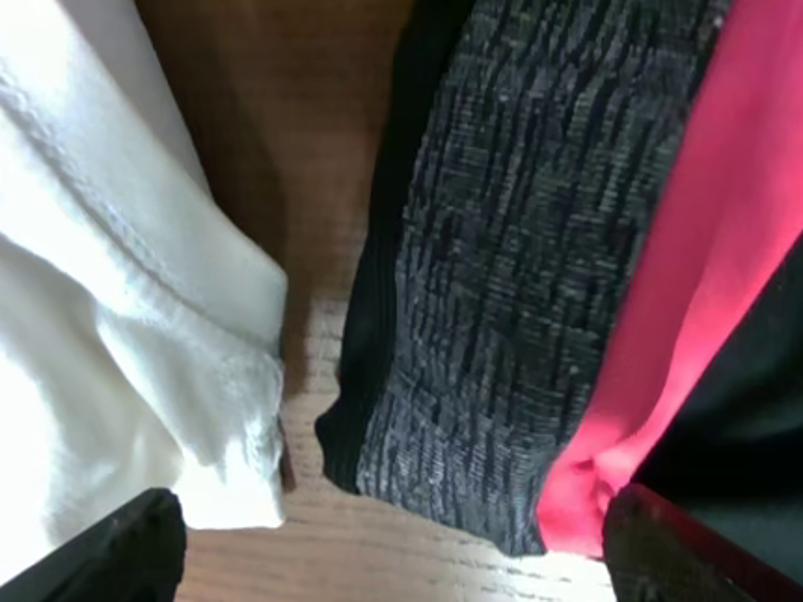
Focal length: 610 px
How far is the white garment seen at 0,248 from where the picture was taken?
8.1 centimetres
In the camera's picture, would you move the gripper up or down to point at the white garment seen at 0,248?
up
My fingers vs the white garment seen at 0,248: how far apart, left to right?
5.2 centimetres to the left
